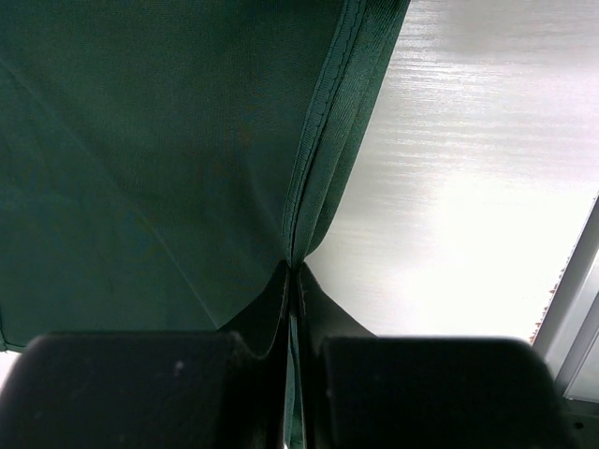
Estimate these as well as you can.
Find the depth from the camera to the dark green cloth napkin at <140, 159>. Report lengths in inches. Roughly 6.8 in
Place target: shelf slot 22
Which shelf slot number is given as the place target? Slot 22
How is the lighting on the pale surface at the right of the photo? It is very bright, with a glare that washes out part of the surface.
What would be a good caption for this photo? A robot gripper pinches the hemmed edge of a dark green cloth above a pale surface.
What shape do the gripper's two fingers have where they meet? They are wide at the base and taper to narrow tips that come together.
